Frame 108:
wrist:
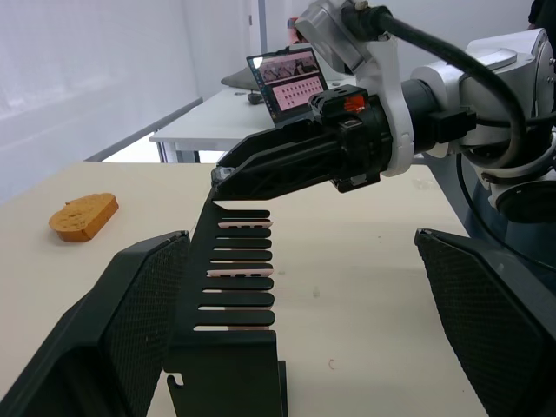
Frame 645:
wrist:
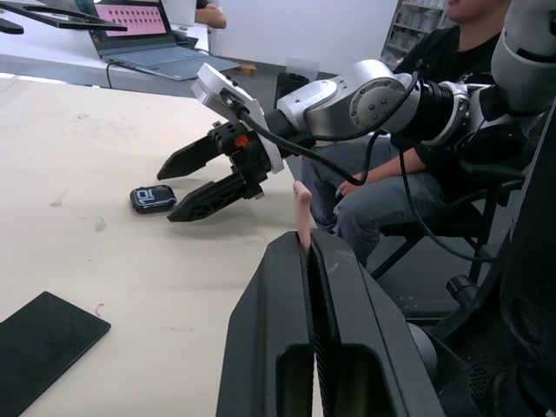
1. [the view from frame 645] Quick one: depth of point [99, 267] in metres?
About 0.252 m.
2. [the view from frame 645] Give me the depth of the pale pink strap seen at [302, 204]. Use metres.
About 0.090 m.
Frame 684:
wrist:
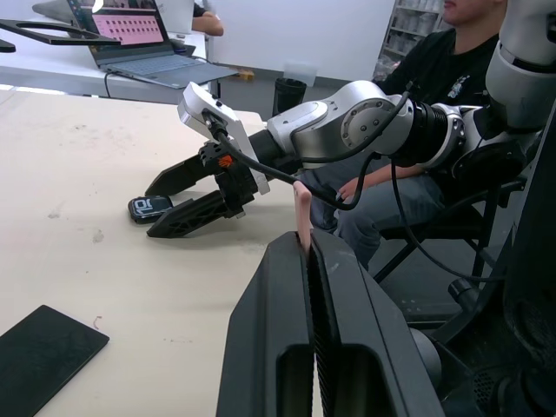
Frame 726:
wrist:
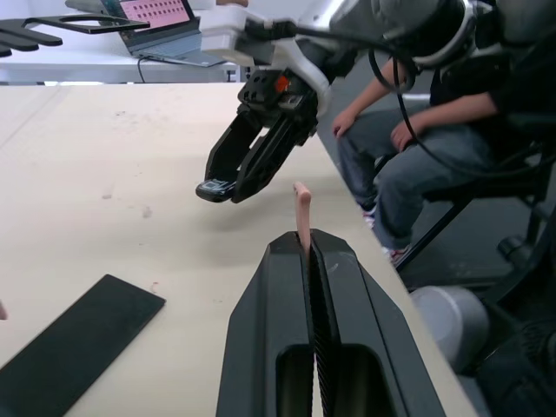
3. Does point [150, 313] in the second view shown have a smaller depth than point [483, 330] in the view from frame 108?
No.
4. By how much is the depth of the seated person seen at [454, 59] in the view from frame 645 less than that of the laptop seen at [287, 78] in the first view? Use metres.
0.163 m.
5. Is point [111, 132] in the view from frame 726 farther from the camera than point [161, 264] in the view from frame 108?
Yes.
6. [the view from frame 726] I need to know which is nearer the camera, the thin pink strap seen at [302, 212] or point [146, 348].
The thin pink strap seen at [302, 212].
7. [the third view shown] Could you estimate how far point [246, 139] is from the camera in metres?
About 0.294 m.
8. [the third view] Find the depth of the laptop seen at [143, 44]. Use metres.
About 0.993 m.
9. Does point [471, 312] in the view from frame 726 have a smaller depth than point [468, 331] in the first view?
No.
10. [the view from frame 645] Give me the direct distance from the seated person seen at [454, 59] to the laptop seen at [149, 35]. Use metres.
About 0.873 m.
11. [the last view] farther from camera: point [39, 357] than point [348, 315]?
Yes.
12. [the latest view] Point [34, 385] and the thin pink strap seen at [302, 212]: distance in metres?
About 0.191 m.
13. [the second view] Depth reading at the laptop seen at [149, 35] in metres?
About 0.993 m.
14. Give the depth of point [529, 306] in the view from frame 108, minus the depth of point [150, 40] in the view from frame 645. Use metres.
-0.936 m.
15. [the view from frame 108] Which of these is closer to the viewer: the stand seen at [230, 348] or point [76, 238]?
The stand seen at [230, 348].
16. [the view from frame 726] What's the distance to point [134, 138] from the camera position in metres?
About 0.431 m.
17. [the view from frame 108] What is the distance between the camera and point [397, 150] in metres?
About 0.198 m.
